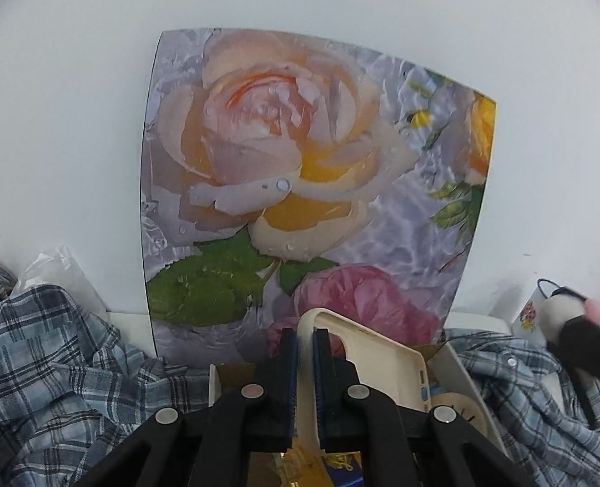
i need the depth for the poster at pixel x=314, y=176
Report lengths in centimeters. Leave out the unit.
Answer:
20
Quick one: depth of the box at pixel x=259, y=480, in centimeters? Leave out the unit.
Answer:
15
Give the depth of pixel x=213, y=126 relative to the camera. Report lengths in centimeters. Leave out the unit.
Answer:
18
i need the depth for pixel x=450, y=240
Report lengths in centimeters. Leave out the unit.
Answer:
23
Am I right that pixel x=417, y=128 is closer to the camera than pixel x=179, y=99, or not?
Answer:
no
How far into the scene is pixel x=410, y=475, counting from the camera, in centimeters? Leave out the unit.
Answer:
4
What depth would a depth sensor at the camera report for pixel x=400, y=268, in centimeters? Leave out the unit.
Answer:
23
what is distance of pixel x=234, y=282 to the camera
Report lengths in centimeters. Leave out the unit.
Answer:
22
